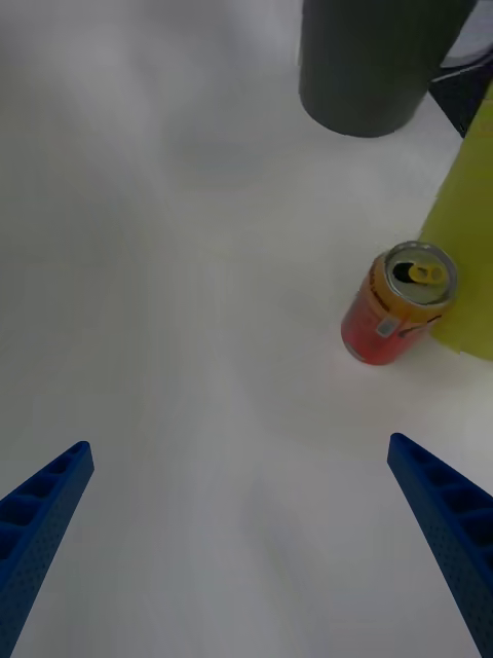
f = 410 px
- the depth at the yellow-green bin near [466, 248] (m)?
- Looks like 0.299 m.
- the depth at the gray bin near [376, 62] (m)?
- Looks like 0.416 m.
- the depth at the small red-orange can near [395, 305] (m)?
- Looks like 0.284 m.
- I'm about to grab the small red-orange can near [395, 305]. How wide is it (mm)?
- About 58 mm, judging by the image.
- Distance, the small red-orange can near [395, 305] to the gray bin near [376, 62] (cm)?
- 29.7 cm
